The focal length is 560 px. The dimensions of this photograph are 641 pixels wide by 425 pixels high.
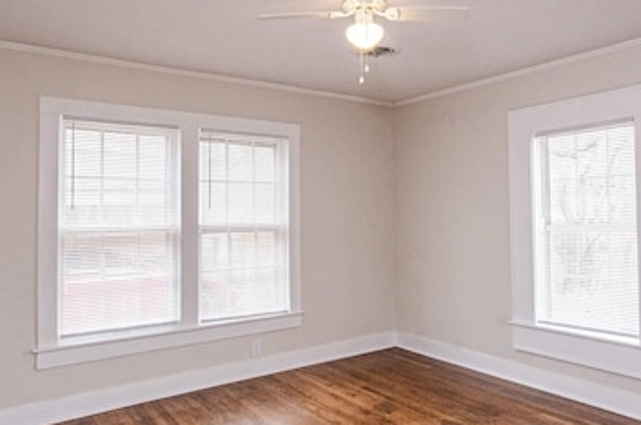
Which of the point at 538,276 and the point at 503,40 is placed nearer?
the point at 503,40

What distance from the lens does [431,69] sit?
4448 millimetres

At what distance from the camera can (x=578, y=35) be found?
350 centimetres

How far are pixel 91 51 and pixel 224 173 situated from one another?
1374mm

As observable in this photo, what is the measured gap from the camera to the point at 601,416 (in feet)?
12.2

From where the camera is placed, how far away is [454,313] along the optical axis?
5.18 metres

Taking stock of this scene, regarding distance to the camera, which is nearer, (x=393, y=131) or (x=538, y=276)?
(x=538, y=276)

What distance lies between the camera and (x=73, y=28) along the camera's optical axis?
3.61 metres

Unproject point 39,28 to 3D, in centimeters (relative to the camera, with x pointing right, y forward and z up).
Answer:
(-172, 363, 114)

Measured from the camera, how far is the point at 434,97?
5309 millimetres

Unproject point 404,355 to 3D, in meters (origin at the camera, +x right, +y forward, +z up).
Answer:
(0.83, 5.51, -1.38)

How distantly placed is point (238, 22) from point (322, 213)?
7.69 feet

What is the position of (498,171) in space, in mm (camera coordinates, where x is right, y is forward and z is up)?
(1525, 4672, 351)

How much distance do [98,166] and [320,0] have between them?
2287 millimetres

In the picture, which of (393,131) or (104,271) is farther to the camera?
(393,131)

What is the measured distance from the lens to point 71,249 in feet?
14.0

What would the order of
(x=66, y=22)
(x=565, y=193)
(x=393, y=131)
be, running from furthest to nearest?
(x=393, y=131) → (x=565, y=193) → (x=66, y=22)

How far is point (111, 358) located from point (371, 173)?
9.34ft

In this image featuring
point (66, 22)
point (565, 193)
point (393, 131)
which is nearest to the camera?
point (66, 22)

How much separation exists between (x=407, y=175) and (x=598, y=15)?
279cm

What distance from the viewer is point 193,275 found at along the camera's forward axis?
4.69 meters

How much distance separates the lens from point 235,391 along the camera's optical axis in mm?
4603

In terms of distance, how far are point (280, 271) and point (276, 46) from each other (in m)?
2.15
